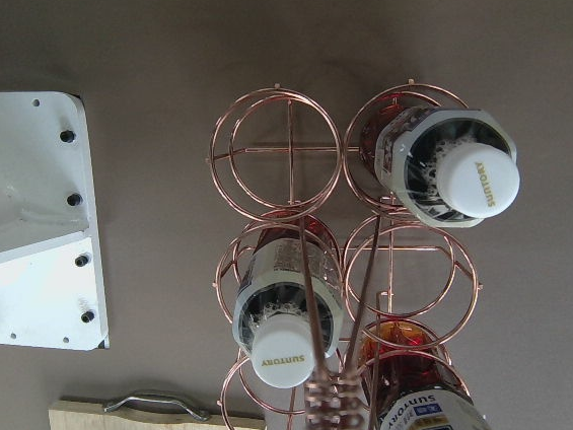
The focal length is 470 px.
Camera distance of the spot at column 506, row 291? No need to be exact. 430 mm
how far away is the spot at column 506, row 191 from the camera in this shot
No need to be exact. 213 mm
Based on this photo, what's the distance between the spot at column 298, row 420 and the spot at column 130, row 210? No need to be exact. 277 mm
